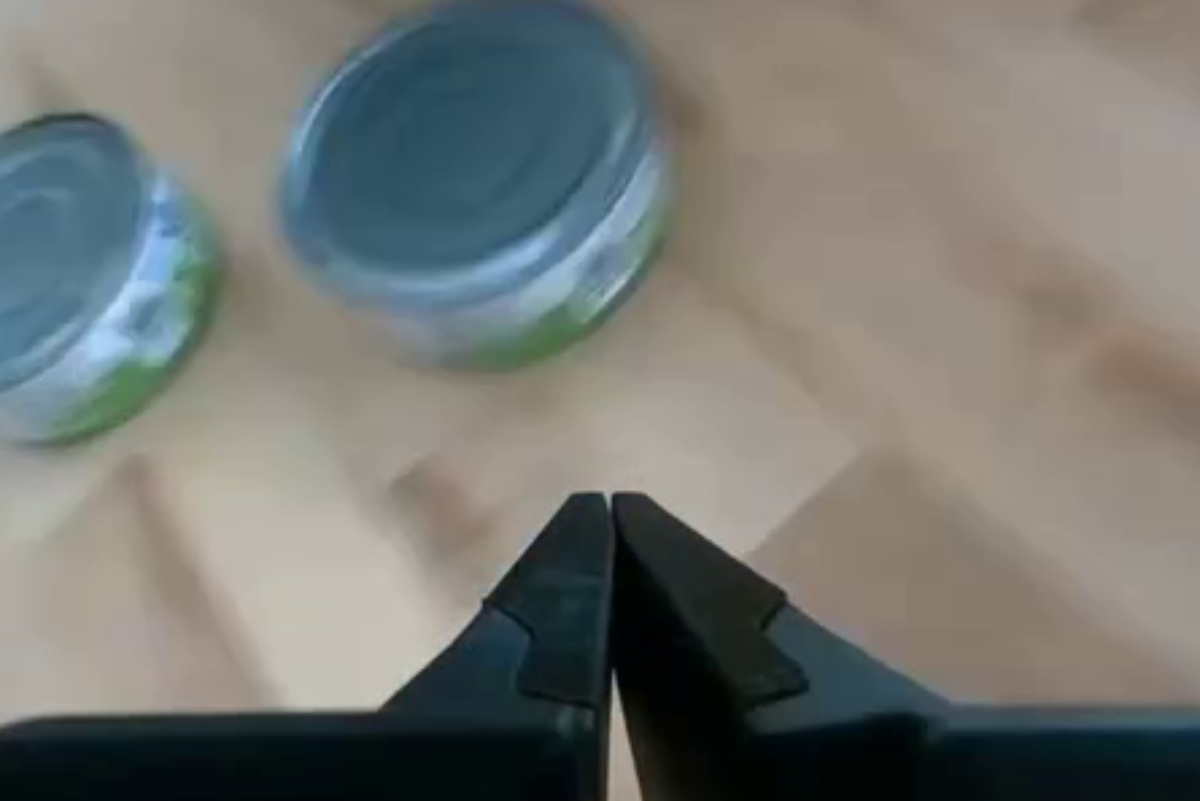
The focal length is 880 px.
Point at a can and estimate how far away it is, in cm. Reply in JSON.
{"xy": [473, 190], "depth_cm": 17.7}
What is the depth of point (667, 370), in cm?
18.7
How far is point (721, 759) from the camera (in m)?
0.062
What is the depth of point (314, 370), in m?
0.215
